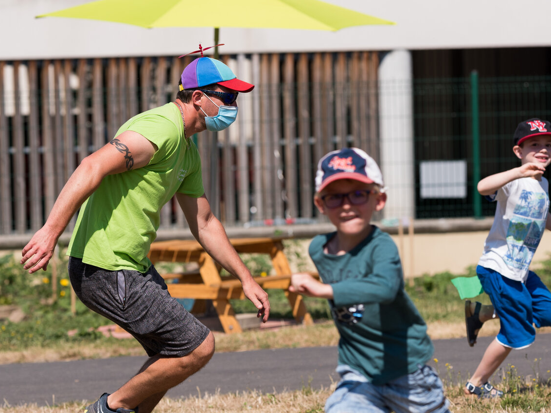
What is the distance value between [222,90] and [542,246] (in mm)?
14715

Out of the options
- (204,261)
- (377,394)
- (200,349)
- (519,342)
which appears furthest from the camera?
(204,261)

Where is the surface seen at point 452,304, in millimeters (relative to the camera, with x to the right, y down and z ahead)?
(1701, 949, 17143)

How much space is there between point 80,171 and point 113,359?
22.7 ft

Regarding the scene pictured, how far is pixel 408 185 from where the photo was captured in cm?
2240

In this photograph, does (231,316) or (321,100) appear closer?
(231,316)

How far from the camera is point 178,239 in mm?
21422

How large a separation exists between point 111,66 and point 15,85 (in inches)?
48.7

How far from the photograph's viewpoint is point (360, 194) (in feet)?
20.2

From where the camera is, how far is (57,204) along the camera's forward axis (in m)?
6.78

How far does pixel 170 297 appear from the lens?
25.2 feet

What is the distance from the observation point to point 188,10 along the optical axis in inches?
496

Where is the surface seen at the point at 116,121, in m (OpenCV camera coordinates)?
(-2.00, -1.07, 22.64)

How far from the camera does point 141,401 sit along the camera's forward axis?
7.78 metres

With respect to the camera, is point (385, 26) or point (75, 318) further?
point (385, 26)

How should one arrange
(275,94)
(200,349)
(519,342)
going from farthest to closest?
1. (275,94)
2. (519,342)
3. (200,349)

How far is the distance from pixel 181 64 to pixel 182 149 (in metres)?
15.7

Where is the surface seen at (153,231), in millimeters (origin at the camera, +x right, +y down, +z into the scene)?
(-517, 105, 7610)

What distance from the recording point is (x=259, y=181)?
2260 cm

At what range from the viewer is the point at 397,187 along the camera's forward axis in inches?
883

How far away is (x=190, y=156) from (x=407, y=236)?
14.3 m

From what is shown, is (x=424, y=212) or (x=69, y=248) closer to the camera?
(x=69, y=248)

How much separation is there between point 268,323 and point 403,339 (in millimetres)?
9759
